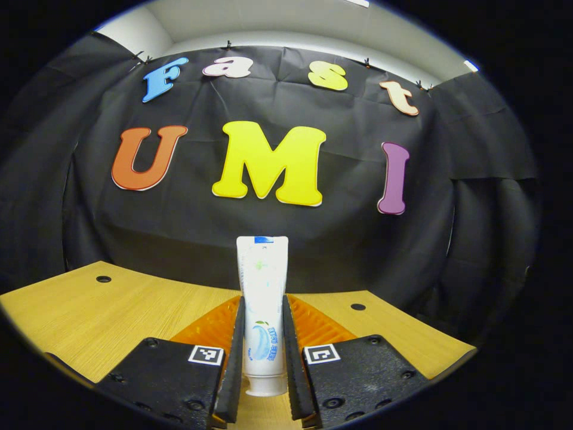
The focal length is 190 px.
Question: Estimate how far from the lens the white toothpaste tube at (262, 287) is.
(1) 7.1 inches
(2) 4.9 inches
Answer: (2)

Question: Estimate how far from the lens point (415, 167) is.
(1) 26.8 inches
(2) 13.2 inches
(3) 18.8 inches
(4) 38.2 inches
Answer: (1)

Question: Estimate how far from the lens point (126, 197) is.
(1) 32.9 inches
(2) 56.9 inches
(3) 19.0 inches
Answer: (3)

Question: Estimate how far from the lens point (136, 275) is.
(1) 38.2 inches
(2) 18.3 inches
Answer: (2)

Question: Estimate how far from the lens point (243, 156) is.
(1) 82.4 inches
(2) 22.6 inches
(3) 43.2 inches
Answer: (2)

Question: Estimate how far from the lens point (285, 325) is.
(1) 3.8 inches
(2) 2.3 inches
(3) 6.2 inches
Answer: (1)

